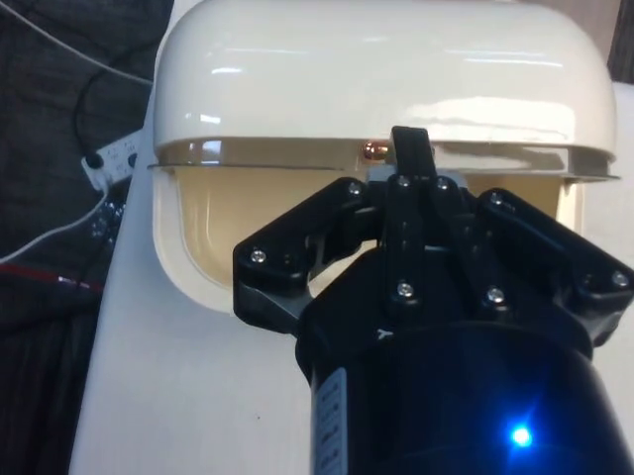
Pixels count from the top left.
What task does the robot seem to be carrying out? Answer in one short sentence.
The robot seems to be opening or closing the lid of a cream-coloured container by its knob.
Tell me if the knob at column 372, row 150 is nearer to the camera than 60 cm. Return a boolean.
true
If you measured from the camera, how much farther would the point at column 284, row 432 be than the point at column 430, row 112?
roughly 24.9 cm
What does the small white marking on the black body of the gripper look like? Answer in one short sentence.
It looks like a small letter Y turned at an angle.
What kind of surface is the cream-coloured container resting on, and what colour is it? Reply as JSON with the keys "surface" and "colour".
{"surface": "table", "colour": "white"}
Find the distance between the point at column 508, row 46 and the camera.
roughly 39.3 cm
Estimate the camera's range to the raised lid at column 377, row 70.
roughly 38.2 cm
